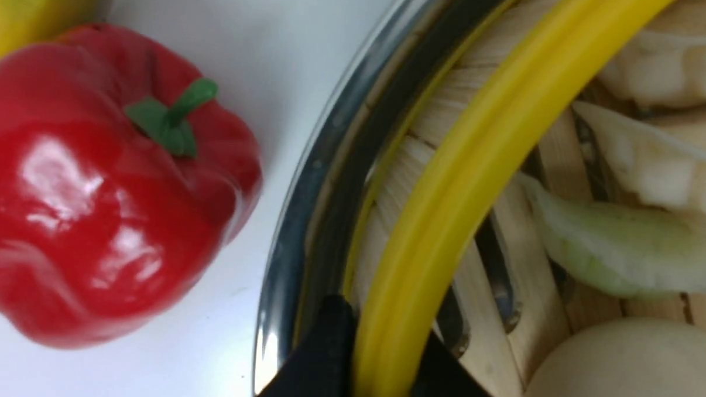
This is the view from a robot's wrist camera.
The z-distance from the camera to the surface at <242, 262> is 177 millimeters.
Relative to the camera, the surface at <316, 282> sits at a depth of 132 millimeters.
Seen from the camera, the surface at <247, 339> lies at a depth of 181 millimeters.
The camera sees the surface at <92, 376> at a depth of 182 millimeters.
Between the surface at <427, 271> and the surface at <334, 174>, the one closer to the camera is the surface at <427, 271>.
